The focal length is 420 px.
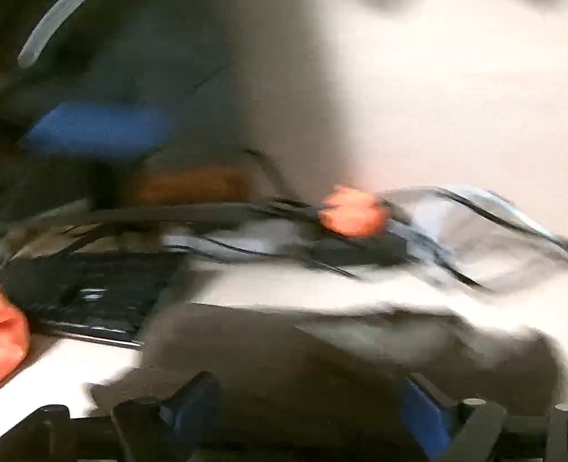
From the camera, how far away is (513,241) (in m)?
0.35

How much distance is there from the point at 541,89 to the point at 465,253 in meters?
0.18

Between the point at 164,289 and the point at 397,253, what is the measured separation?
23.7 cm

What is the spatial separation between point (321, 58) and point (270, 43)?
0.06m

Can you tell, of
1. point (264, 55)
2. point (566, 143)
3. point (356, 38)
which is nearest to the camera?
point (566, 143)

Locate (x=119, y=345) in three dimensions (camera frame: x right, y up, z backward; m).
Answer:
(-0.164, -0.108, -0.380)

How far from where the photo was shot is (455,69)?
34.5cm

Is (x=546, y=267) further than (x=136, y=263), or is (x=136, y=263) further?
(x=136, y=263)

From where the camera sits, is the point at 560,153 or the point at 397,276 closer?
the point at 560,153

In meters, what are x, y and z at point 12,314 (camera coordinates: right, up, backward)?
(-0.307, -0.083, -0.393)

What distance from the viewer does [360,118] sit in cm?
42.0

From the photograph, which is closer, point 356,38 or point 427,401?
point 427,401

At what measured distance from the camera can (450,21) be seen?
328 millimetres

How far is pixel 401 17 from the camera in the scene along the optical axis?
351 millimetres

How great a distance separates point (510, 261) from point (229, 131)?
11.31 inches

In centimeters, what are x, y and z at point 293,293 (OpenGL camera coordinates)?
(0.9, -6.1, -41.0)

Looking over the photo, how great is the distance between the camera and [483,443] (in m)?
0.07

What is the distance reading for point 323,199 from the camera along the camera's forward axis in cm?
48.7

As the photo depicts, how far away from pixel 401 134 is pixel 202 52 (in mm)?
205

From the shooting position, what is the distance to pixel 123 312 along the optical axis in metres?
0.39

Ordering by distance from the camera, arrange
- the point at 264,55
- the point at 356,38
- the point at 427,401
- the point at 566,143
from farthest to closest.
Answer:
the point at 264,55, the point at 356,38, the point at 566,143, the point at 427,401

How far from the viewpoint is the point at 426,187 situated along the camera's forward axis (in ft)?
1.33

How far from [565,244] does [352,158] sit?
236mm
